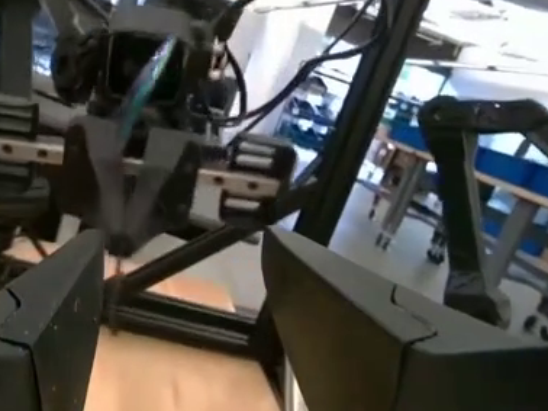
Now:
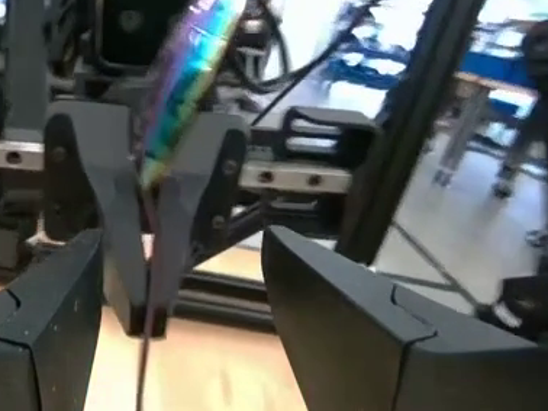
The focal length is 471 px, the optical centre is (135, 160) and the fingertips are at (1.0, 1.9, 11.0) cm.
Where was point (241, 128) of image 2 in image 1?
[197, 141]
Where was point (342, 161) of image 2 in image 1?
[274, 173]
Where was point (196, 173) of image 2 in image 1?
[166, 170]
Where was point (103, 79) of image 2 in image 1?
[107, 105]
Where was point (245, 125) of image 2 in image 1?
[202, 141]
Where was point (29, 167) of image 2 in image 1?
[53, 161]
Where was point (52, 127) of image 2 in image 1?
[70, 133]
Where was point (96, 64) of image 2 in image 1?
[103, 94]
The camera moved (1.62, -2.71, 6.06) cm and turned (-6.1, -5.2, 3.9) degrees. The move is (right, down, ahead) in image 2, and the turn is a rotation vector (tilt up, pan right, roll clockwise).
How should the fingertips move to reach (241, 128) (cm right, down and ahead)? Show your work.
Same point in image 1: (197, 141)
Lens distortion: small
Without the rotation = (197, 141) rotated by (6.1, 5.2, -3.9) degrees = (239, 84)
Shift in y = 84 - 128 = -44 px
Pixels from centre = 84 - 160 = -76 px
Depth = (focal length * move down - pixels from centre * move ahead) / shift = (471 * (-2.71) - (-76) * 6.06) / (-44) = (-1276.41 - (-460.56)) / (-44) = -815.85 / (-44) = 18.5 cm
Right of the camera = (x - centre x) * depth / focal length = (241 - 135) * 18.5 / 471 = 4.2 cm
Down from the camera = (y - centre y) * depth / focal length = (128 - 160) * 18.5 / 471 = -1.3 cm
From the fingertips = (right, down, depth) - fingertips = (4.2, -1.3, 18.5) - (1.0, 1.9, 11.0) = (3.2, -3.2, 7.5) cm
Between the fingers? no
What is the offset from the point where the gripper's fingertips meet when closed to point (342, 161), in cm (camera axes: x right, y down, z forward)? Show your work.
Same point in image 1: (274, 173)
Lens distortion: small
Without the rotation = (274, 173) rotated by (6.1, 5.2, -3.9) degrees = (321, 111)
Shift in y = 111 - 161 = -50 px
Pixels from centre = 111 - 160 = -49 px
Depth = (focal length * move down - pixels from centre * move ahead) / shift = (471 * (-2.71) - (-49) * 6.06) / (-50) = (-1276.41 - (-296.94)) / (-50) = -979.47 / (-50) = 19.6 cm
Right of the camera = (x - centre x) * depth / focal length = (342 - 135) * 19.6 / 471 = 8.6 cm
Down from the camera = (y - centre y) * depth / focal length = (161 - 160) * 19.6 / 471 = 0.0 cm
From the fingertips = (right, down, depth) - fingertips = (8.6, 0.0, 19.6) - (1.0, 1.9, 11.0) = (7.6, -1.9, 8.6) cm
Between the fingers? no
